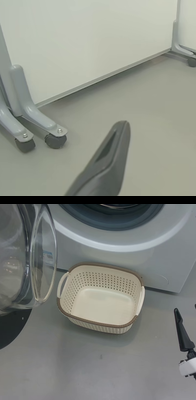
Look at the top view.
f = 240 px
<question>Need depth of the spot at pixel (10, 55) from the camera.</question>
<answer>approximately 0.778 meters</answer>
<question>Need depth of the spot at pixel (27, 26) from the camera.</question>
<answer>approximately 0.768 meters</answer>
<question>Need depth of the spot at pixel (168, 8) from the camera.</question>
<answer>approximately 1.072 meters</answer>
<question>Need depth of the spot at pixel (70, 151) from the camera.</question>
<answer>approximately 0.683 meters</answer>
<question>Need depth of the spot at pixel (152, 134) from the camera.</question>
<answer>approximately 0.724 meters</answer>
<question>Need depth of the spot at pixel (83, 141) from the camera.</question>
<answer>approximately 0.713 meters</answer>
